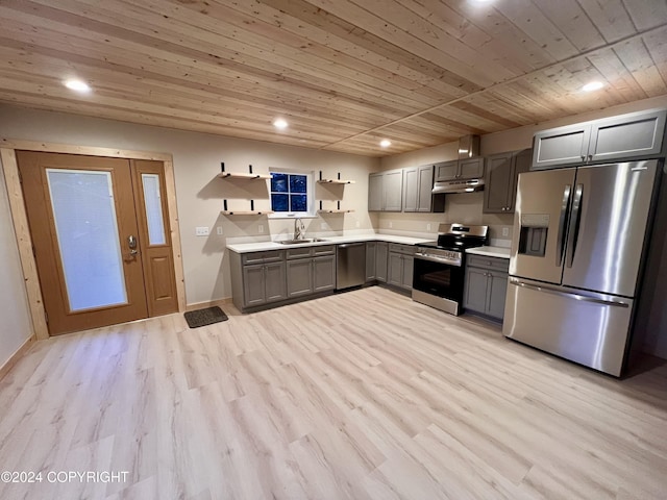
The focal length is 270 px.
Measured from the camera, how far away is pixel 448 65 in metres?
2.01

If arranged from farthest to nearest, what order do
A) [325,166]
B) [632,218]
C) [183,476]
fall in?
[325,166]
[632,218]
[183,476]

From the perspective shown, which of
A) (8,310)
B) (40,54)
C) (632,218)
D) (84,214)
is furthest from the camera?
(84,214)

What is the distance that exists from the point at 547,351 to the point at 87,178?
5413 millimetres

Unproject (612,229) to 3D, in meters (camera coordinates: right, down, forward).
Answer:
(2.35, -0.17, 2.26)

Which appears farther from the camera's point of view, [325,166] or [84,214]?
[325,166]

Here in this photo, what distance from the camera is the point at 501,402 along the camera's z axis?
2.05m

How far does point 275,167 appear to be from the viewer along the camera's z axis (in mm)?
4406

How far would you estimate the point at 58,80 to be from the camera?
2203 millimetres

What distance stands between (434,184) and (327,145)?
187 cm

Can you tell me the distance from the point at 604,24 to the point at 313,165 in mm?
3761

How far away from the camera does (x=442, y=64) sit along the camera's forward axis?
1.99 meters

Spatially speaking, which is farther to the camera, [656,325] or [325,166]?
[325,166]

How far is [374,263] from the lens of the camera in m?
4.98

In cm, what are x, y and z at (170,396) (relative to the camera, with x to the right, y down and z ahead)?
(-130, 117, 213)

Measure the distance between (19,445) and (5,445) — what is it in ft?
0.28

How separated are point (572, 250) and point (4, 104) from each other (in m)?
5.72

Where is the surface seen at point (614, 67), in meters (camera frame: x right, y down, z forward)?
(2.14, -1.39, 2.04)

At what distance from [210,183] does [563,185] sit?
418 centimetres

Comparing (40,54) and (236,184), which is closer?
(40,54)

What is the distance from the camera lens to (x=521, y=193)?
278 cm

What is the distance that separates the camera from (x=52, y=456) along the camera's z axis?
161cm

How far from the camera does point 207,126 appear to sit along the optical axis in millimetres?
3465
